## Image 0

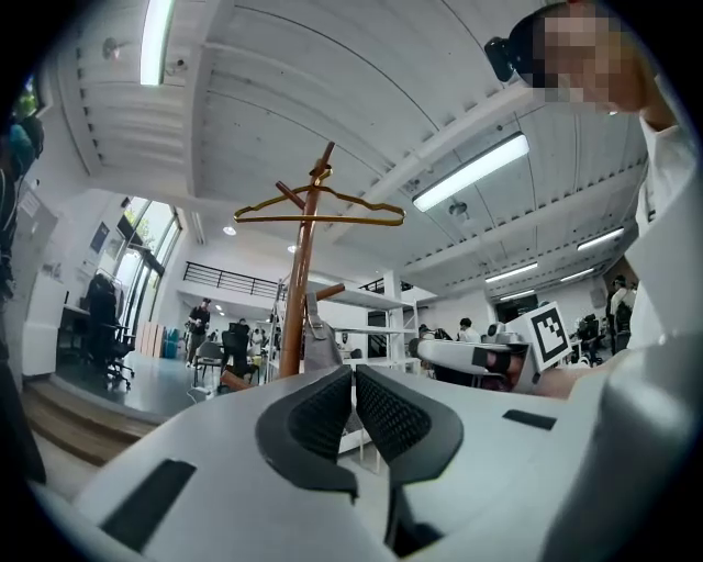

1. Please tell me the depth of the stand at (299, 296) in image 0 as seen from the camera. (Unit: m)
0.27 m
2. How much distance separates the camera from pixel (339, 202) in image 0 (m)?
2.00 m
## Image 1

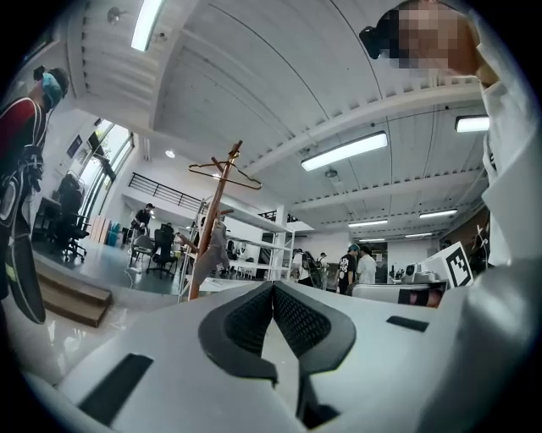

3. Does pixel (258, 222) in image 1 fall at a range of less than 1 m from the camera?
no
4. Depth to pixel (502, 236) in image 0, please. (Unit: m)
2.18 m
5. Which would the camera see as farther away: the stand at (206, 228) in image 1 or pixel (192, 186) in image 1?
pixel (192, 186) in image 1
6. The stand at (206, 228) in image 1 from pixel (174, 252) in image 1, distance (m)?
2.89 m
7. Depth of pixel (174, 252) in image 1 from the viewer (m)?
2.46 m
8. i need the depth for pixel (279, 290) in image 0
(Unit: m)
1.90 m
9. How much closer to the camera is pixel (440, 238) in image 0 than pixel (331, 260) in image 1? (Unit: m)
2.59 m
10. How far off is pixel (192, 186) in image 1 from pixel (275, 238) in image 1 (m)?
6.33 m
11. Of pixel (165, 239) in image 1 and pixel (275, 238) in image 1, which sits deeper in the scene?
pixel (275, 238) in image 1
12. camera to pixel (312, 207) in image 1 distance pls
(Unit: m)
3.61 m
